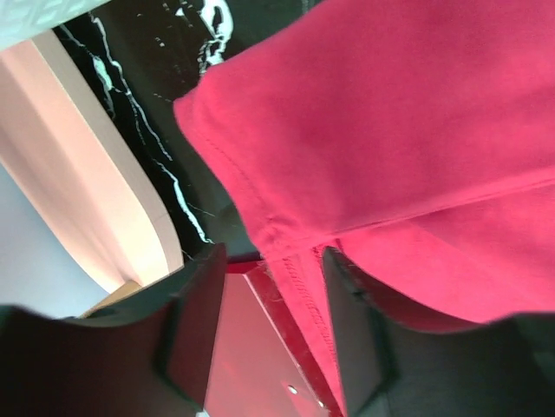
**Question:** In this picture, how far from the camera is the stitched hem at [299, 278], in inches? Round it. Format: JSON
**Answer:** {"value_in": 8}

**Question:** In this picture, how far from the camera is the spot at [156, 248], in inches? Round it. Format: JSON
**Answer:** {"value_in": 9}

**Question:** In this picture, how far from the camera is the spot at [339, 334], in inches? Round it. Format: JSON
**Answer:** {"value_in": 4}

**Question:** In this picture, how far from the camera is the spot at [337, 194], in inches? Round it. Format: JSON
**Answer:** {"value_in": 6}

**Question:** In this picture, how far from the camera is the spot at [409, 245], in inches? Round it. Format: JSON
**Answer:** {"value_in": 6}

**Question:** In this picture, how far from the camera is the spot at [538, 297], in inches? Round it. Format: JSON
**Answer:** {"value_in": 5}

